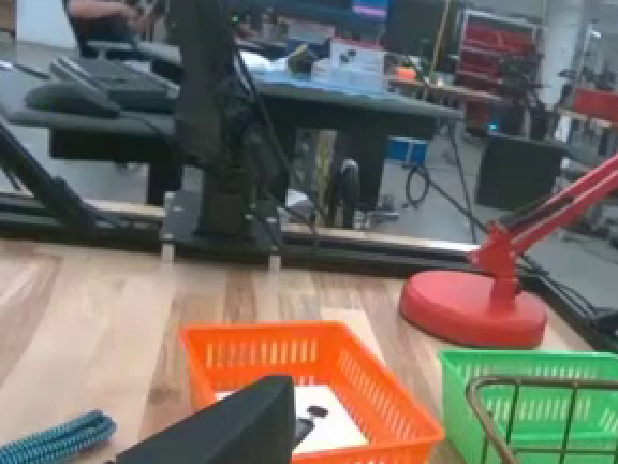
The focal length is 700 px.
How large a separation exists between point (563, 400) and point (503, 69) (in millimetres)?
4207

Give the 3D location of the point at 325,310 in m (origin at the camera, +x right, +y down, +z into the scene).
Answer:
(0.017, 0.075, 0.665)

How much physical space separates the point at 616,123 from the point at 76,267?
13.667 ft

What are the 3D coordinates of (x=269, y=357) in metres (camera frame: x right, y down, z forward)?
(-0.025, 0.085, 0.474)

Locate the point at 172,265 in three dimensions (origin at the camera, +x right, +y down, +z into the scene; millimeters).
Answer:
(-132, 35, 727)

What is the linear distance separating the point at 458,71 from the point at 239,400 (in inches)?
180.11

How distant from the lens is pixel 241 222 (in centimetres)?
76.1

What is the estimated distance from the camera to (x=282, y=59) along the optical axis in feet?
4.61

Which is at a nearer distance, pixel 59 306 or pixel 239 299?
pixel 59 306

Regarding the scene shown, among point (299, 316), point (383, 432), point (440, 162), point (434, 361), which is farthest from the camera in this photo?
point (440, 162)

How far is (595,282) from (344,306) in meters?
3.13

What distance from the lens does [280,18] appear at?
1.18 m

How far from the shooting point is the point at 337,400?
47.1 centimetres

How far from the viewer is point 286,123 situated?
4.122ft

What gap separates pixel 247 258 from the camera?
75.9 cm

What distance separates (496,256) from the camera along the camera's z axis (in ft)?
2.18

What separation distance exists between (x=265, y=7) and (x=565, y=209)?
698 mm

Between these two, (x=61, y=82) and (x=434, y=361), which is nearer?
(x=434, y=361)

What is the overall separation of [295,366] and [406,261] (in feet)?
1.15

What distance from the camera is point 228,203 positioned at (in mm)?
755

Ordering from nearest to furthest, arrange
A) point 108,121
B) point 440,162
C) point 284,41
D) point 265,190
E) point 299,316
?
point 299,316 < point 265,190 < point 108,121 < point 284,41 < point 440,162

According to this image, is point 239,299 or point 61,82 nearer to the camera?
point 239,299

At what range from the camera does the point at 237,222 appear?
76.1cm
